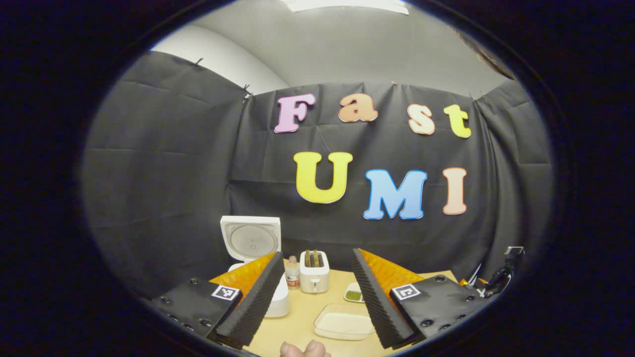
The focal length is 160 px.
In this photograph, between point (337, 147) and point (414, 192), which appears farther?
point (337, 147)

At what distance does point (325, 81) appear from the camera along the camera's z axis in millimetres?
2654

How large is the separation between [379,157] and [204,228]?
1263mm

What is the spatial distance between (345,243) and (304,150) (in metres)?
0.741

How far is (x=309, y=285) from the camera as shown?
59.8cm

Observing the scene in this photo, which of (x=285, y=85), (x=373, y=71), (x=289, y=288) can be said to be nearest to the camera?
(x=289, y=288)

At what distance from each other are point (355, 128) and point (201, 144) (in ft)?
3.481

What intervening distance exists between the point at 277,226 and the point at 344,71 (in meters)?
3.061

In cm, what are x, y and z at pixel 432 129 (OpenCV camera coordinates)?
(73.0, -37.6, 76.5)

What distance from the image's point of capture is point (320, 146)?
3.327 ft

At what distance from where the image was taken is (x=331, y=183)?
97.2 cm

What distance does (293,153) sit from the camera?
1.062 meters

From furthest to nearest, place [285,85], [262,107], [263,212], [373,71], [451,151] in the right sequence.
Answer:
[285,85], [373,71], [262,107], [263,212], [451,151]

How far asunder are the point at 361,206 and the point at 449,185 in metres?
0.581

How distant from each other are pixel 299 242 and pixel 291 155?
0.679 metres

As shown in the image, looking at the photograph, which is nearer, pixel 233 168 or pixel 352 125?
pixel 352 125

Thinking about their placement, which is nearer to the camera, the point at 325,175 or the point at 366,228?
the point at 366,228

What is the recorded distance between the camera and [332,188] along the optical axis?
3.149 ft

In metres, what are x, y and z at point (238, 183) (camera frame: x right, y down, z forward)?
(-0.624, 0.020, 1.129)

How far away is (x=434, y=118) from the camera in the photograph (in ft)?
2.489

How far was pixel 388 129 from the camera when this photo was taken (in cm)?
87.4

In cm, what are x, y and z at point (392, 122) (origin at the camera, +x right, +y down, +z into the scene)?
(47.3, -43.0, 86.7)

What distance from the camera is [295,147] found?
3.491 ft
